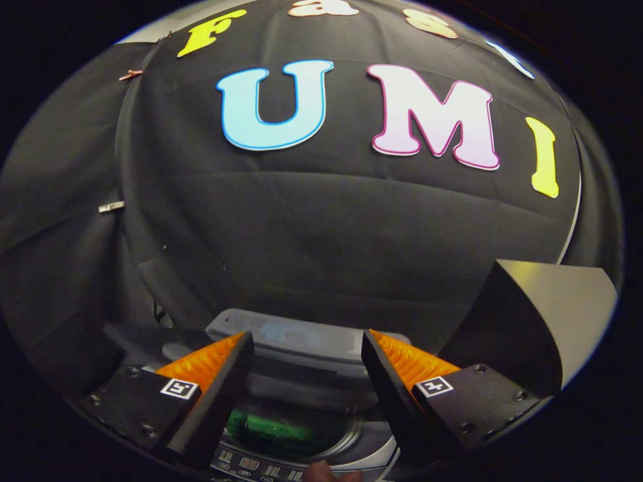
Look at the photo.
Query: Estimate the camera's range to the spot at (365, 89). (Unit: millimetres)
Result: About 401 mm.
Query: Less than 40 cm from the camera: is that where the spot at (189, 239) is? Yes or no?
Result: No
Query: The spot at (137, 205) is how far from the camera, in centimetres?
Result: Estimated at 61.2 cm.
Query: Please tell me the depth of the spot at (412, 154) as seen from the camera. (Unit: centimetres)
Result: The camera is 45.5 cm from the spot at (412, 154).
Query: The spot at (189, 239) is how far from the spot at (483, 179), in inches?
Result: roughly 35.7 in
